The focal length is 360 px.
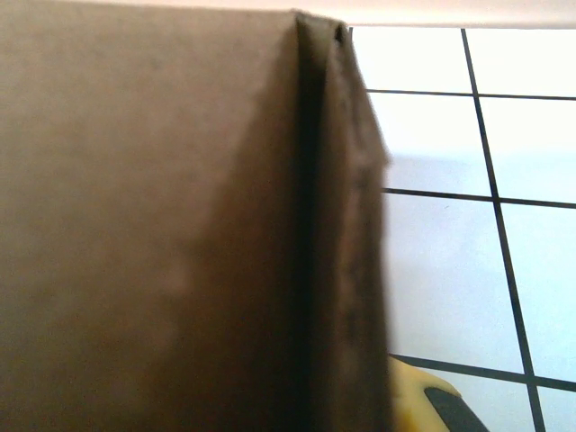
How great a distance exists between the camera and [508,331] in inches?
6.50

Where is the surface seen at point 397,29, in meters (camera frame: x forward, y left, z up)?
(0.326, -0.101, 0.176)

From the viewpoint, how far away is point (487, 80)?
273mm

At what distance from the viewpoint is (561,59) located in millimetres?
280

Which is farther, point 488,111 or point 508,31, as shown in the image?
point 508,31

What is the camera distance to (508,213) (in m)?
0.202

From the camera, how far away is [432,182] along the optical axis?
22.0 cm

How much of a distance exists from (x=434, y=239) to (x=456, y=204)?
30 millimetres

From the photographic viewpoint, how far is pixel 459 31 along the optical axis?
0.315 m

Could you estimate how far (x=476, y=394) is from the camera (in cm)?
15.2

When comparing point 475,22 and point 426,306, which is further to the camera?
point 475,22

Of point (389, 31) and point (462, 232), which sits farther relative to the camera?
point (389, 31)

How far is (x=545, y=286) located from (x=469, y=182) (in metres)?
0.072

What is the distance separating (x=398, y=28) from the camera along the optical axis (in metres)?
0.327

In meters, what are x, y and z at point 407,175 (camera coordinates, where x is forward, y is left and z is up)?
(0.225, -0.076, 0.028)

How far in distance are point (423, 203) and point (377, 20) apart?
225 millimetres

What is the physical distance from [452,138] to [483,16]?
0.582 feet

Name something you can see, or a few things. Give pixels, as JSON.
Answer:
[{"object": "doubled side wall", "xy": [341, 224]}]
